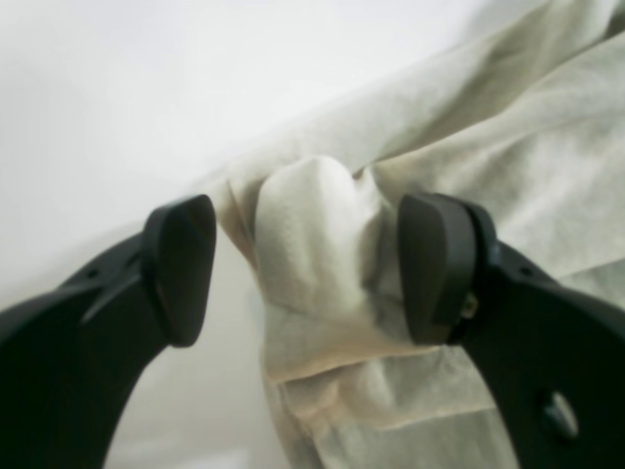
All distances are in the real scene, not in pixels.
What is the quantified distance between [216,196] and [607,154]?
0.425ft

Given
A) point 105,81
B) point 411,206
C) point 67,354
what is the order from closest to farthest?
point 67,354 → point 411,206 → point 105,81

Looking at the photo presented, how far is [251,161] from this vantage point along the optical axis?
0.13m

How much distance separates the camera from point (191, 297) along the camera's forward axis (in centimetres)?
9.5

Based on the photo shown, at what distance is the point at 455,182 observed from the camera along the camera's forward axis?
0.11 m

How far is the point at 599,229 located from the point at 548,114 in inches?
1.55

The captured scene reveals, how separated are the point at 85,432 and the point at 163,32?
12.9 cm

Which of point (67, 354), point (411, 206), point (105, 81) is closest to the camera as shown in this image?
point (67, 354)

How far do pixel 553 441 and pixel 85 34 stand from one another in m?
0.19

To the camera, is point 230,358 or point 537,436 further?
point 230,358

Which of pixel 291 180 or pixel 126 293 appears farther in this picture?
pixel 291 180

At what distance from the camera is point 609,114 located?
0.10 metres

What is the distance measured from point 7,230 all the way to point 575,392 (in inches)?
8.07

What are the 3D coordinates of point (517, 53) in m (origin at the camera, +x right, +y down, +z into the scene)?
(0.065, -0.057, 0.111)

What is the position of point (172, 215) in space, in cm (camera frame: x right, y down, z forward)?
(-3.4, -0.5, 8.7)

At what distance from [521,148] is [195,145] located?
113 millimetres

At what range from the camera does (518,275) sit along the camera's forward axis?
72 mm

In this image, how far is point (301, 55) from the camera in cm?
12.5

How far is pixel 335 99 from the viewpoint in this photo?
126 millimetres

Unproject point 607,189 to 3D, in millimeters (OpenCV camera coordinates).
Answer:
(90, -14, 106)

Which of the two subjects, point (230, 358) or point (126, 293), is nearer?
point (126, 293)

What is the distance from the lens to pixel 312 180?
4.19 inches

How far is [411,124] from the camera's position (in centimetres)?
11.5
